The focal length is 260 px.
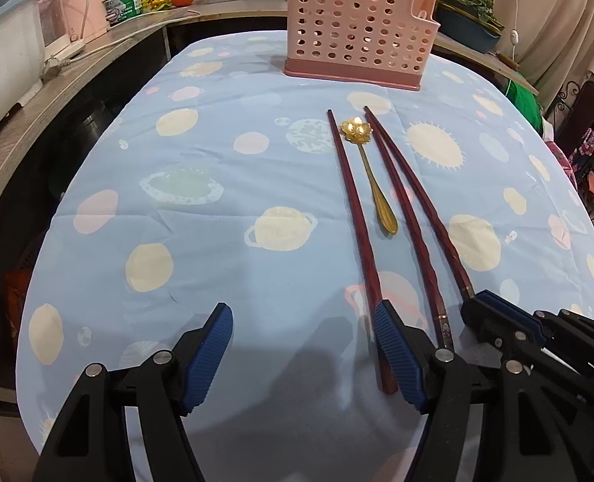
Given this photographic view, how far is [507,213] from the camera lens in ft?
0.594

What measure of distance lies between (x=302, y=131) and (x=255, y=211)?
9.3cm

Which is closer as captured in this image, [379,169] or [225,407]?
[225,407]

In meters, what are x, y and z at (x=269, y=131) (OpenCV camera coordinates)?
(-0.025, -0.096, 0.212)

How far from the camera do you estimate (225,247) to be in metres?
0.155

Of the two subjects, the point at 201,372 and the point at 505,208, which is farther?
the point at 505,208

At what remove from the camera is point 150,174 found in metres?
0.182

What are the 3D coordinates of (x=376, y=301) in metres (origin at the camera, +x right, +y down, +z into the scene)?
(0.045, 0.035, 0.140)

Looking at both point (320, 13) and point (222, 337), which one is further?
point (320, 13)

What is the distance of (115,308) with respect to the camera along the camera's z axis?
0.129 m

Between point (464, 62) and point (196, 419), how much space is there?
882 mm

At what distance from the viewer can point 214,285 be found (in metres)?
0.142

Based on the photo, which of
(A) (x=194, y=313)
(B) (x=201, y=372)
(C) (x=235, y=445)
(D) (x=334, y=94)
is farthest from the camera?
(D) (x=334, y=94)

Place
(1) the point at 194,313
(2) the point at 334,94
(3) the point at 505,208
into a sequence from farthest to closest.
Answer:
(2) the point at 334,94, (3) the point at 505,208, (1) the point at 194,313

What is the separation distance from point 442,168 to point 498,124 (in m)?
0.206

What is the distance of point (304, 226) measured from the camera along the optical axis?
16.5 cm

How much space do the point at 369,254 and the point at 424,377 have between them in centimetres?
9.5

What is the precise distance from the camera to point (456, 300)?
14.2cm

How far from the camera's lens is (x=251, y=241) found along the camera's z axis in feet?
0.516

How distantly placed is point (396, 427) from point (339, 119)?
248 mm

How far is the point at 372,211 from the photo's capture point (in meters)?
0.173

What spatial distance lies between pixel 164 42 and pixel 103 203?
538 millimetres

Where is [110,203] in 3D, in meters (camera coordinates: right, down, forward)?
(-0.150, -0.029, 0.167)
